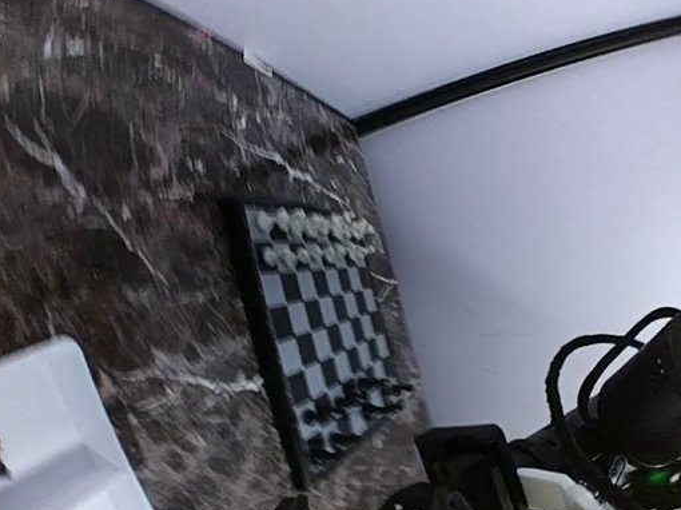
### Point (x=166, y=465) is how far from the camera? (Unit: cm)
27.7

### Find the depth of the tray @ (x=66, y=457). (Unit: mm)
212

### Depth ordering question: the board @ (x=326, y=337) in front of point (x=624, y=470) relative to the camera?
no

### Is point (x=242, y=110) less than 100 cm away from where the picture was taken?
yes

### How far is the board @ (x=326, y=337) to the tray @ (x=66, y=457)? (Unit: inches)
12.3

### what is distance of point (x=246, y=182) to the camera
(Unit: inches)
18.4

